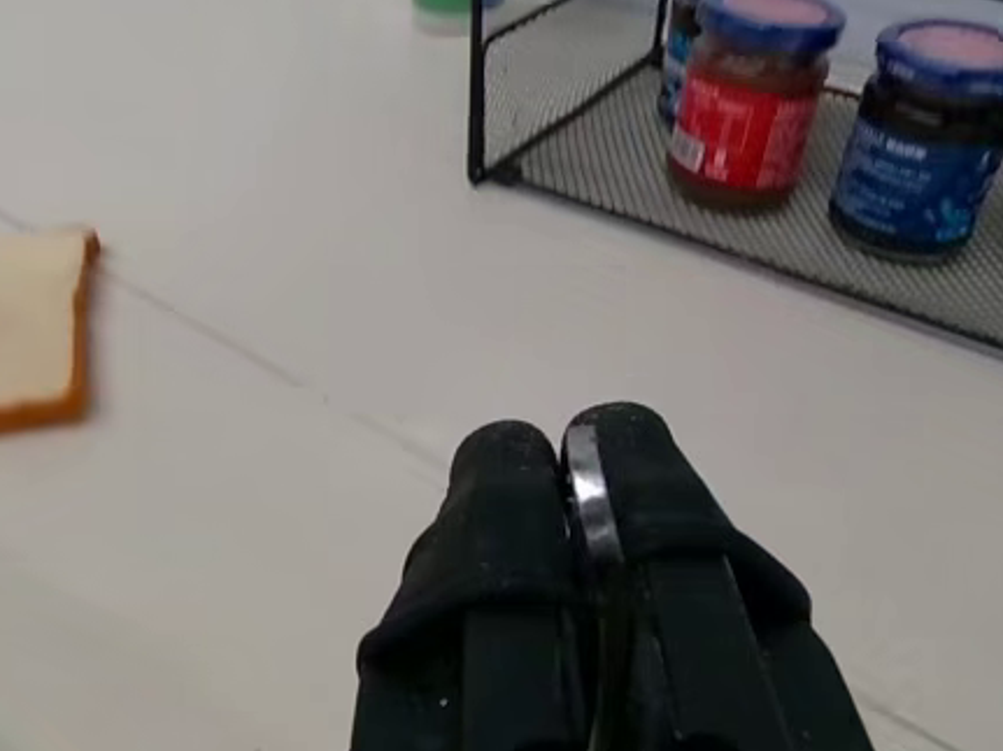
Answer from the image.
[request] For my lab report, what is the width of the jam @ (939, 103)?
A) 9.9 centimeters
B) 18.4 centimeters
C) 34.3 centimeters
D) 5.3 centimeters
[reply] D) 5.3 centimeters
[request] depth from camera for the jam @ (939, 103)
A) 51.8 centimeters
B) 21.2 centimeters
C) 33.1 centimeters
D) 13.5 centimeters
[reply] C) 33.1 centimeters
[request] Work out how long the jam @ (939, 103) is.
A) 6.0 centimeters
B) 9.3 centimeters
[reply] B) 9.3 centimeters
